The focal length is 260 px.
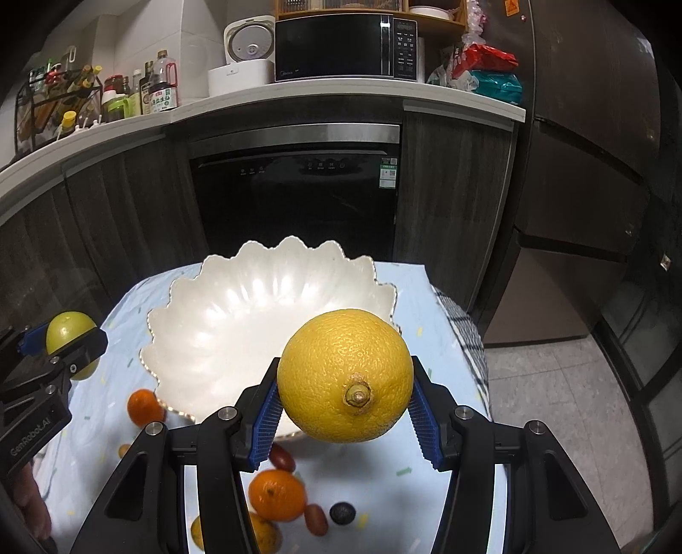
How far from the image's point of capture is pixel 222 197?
67.9 centimetres

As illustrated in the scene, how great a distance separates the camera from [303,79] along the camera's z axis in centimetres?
60.4

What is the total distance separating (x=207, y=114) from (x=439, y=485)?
861 mm

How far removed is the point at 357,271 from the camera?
1.082ft

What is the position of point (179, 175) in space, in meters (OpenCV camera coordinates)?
(-0.498, -0.351, 0.616)

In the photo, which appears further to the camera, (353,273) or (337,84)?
(337,84)

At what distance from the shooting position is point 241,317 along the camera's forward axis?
33.9 cm

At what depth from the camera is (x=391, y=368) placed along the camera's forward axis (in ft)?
0.252

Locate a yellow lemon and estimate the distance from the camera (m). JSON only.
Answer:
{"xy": [345, 375], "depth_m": 0.071}

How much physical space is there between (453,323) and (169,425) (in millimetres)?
374

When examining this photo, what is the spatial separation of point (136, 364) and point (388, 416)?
0.356m

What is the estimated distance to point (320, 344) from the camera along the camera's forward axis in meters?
0.079

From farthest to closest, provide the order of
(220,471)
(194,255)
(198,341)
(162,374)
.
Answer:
(194,255) → (198,341) → (162,374) → (220,471)

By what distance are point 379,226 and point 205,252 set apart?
1.875 ft

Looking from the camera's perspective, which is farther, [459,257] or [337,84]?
[459,257]

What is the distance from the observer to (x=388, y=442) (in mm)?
213

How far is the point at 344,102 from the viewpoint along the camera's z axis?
515 millimetres

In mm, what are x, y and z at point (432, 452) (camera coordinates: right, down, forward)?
(26, 48, 65)
